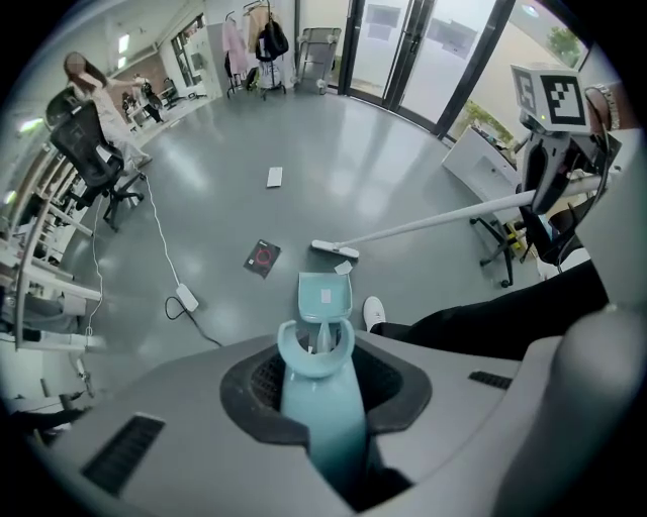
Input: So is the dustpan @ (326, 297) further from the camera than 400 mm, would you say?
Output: Yes
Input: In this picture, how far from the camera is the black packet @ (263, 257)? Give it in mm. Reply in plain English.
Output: The black packet @ (263, 257) sits 779 mm from the camera.
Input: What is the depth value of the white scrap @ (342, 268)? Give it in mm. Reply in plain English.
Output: The white scrap @ (342, 268) is at a depth of 793 mm.
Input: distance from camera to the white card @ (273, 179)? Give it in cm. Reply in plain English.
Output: The white card @ (273, 179) is at a depth of 96.2 cm.
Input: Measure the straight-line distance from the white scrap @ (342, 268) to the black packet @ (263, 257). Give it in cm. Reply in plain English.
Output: Between the white scrap @ (342, 268) and the black packet @ (263, 257), the distance is 42.0 cm.
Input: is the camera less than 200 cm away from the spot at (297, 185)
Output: Yes
